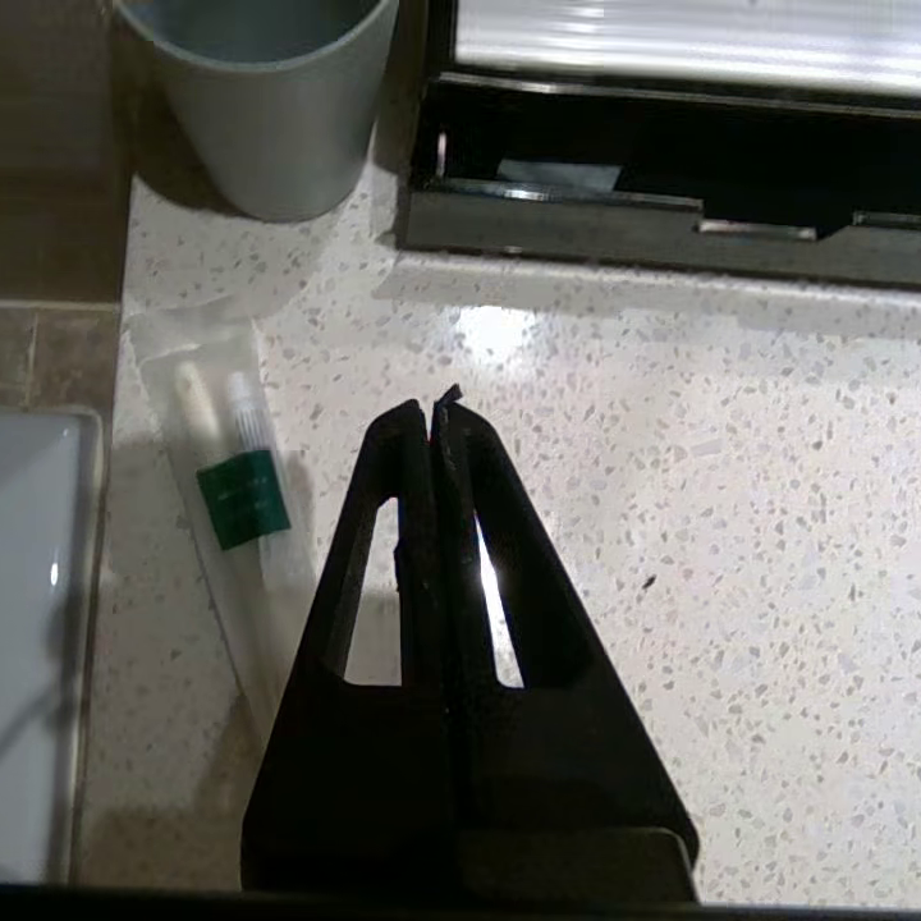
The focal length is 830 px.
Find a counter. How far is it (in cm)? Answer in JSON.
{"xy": [691, 536], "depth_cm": 28.9}
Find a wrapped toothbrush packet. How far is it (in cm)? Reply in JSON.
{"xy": [237, 499], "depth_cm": 27.5}
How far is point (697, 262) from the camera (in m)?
0.285
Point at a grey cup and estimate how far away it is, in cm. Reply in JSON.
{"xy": [257, 104], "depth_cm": 20.5}
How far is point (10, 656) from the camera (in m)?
0.501
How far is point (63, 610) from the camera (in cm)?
50.5
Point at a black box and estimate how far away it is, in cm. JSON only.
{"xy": [755, 216], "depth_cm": 26.3}
